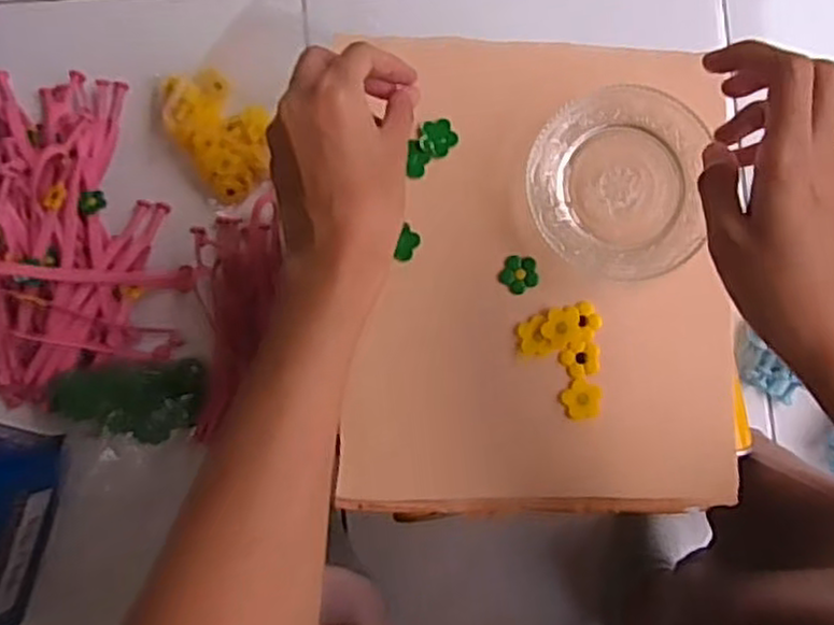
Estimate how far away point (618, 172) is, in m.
0.455
